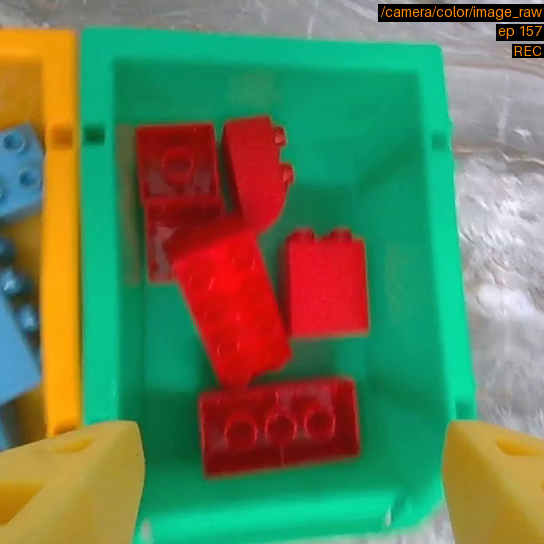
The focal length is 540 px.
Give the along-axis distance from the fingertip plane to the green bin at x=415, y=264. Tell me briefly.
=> About 101 mm along the axis.
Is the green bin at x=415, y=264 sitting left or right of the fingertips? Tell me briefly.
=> Should be right.
